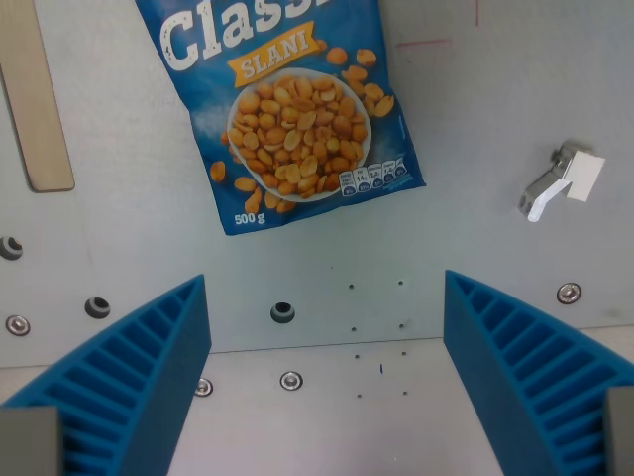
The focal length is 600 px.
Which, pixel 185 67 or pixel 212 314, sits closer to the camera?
pixel 185 67

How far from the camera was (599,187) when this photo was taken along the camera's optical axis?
41.4cm

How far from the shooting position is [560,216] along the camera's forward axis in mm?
423

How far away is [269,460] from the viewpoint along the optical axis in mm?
512

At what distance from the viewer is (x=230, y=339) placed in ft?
1.52

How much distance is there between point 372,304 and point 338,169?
0.403 feet

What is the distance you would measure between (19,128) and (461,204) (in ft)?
0.98

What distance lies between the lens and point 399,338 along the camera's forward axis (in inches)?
18.28

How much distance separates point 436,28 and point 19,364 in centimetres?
38.9

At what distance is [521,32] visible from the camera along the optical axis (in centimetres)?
37.1

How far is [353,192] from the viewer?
0.38 meters

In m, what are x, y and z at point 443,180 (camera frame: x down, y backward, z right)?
(-0.048, -0.410, 0.085)

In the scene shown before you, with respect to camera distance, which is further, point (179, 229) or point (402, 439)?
point (402, 439)

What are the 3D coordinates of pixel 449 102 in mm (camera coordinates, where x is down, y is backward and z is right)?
(-96, -388, 84)

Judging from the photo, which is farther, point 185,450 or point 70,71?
point 185,450

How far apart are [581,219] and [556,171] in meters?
0.05

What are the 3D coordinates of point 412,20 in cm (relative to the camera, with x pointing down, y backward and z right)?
(-14.0, -36.7, 5.7)

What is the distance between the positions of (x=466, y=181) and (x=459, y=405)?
19.0 centimetres

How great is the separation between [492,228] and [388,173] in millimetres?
98

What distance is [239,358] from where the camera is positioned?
471 mm

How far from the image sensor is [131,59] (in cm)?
37.6

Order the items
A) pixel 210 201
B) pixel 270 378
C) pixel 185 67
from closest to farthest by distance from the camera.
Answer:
pixel 185 67 < pixel 210 201 < pixel 270 378

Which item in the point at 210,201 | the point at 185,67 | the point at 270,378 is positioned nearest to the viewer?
the point at 185,67
